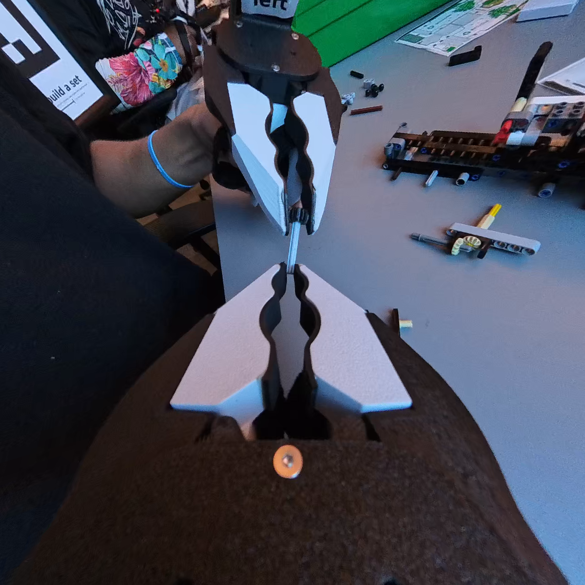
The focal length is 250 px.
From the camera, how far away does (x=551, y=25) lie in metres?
0.275

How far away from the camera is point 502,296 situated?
0.540 feet

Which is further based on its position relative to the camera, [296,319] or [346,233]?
[346,233]

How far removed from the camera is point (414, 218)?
21.7 centimetres

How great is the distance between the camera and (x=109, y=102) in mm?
508

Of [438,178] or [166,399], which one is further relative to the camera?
[438,178]

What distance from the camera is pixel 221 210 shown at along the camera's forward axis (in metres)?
0.322

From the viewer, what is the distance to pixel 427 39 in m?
0.349

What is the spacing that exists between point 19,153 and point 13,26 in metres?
0.477

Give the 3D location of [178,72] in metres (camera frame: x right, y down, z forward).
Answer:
(-0.379, -0.730, 0.816)

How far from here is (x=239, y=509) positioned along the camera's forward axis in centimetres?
4.3

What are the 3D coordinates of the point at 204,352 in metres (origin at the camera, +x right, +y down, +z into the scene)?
(-0.028, 0.019, 0.079)

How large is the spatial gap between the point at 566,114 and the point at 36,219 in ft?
1.132

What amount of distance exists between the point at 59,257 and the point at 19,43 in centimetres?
52.5

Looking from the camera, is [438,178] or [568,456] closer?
[568,456]

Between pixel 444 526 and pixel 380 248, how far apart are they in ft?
0.642

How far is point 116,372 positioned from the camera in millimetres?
162

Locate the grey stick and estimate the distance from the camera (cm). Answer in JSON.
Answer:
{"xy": [292, 245], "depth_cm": 14.4}
